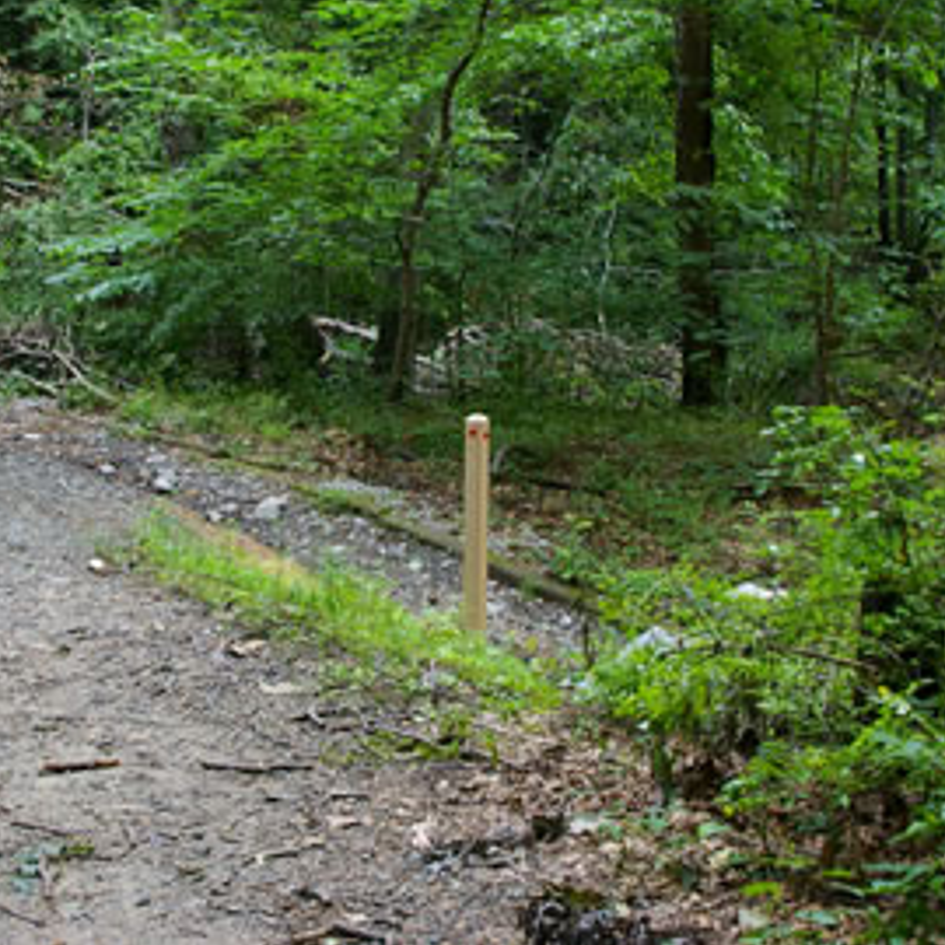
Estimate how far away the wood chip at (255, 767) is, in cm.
414.5
